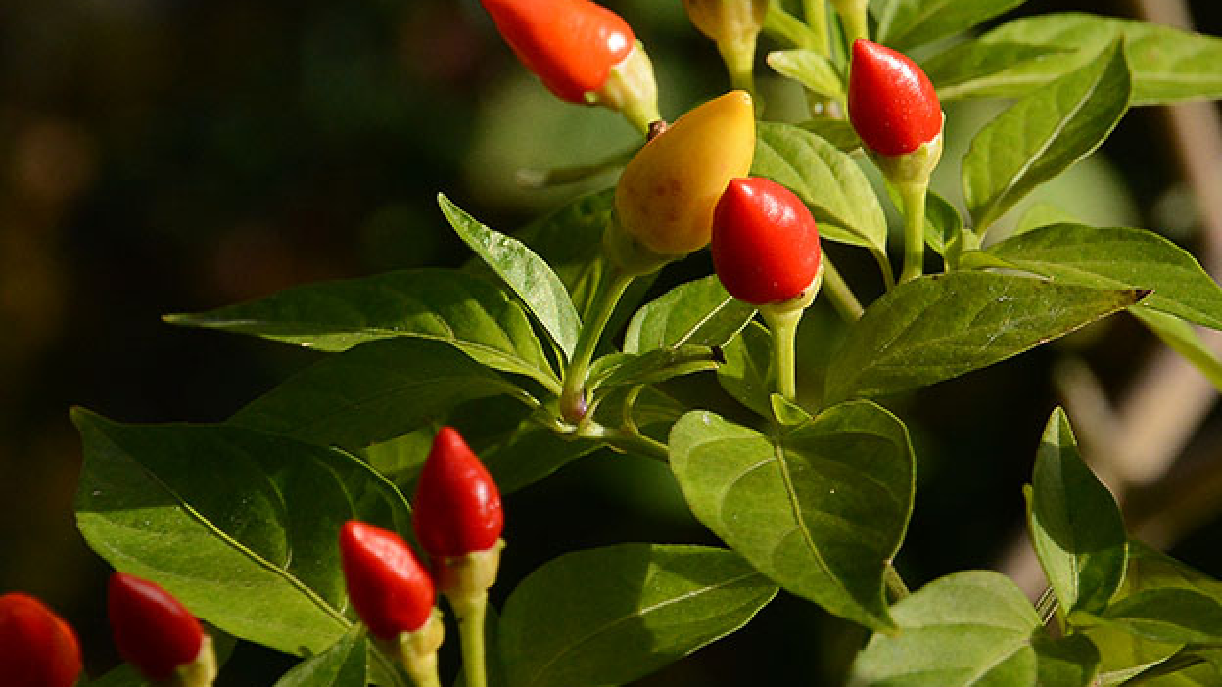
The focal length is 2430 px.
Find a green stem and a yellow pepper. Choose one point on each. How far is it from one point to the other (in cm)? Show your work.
Green stem: pixel (590, 341), depth ≈ 25.7 cm
Yellow pepper: pixel (686, 175), depth ≈ 24.8 cm
Gap in the image plane ≈ 2.0 cm
Depth gap = 25.7 − 24.8 = 0.9 cm
Distance = √(gap in the image plane² + depth gap²) = √(2.0² + 0.9²) = 2.2 cm
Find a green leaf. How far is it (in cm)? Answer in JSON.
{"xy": [1154, 61], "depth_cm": 29.4}
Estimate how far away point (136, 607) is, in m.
0.24
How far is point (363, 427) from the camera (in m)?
0.26
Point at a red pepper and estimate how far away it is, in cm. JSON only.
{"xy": [576, 47], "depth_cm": 27.8}
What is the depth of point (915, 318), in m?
0.24
